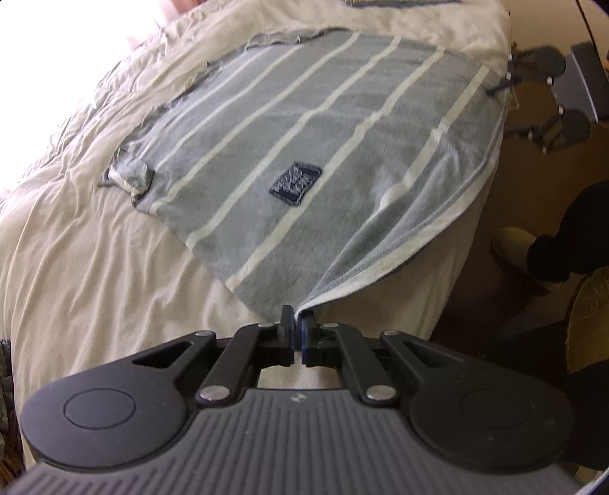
- estimated 3D distance, the short sleeve at 129,177 to point 405,91 (centimeters): 41.1
- the grey-green shirt at 305,126 depth beyond point 228,314 (centimeters): 8.5
- real distance the brown floor at 533,183 to the grey-green shirt at 305,126 (centimeters): 99.4
- distance point 266,57 to the cream bedspread at 95,267 (centimeters): 45.3
